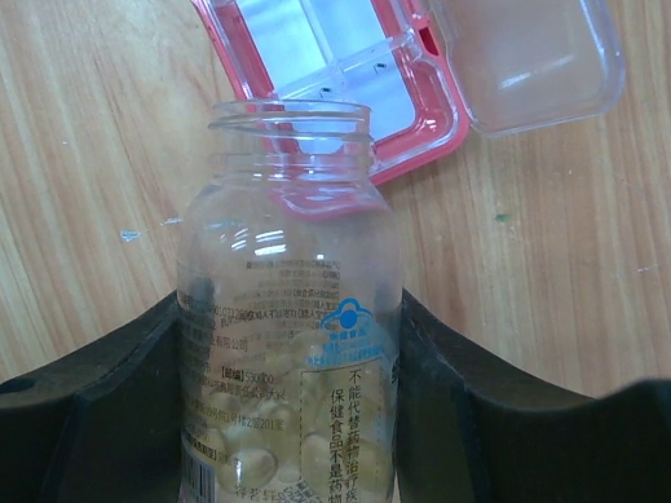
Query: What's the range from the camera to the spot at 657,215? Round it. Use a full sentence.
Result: From the lens, the spot at 657,215 is about 19 cm away.
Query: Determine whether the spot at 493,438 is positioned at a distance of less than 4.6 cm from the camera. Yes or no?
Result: no
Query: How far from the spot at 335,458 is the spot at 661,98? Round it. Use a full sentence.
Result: The direct distance between the spot at 661,98 and the spot at 335,458 works out to 17 cm.
